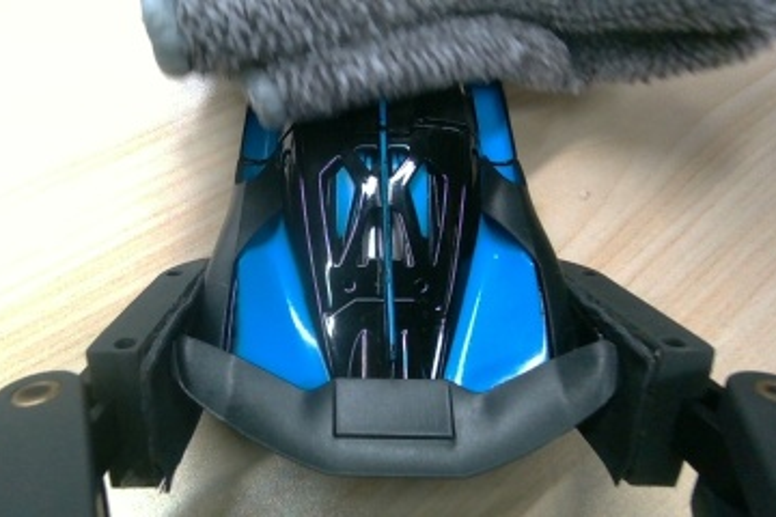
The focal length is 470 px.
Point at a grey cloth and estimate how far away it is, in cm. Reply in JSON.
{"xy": [322, 57], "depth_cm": 8.3}
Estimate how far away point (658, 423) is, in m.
0.062
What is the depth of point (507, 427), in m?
0.061
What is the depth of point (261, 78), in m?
0.086
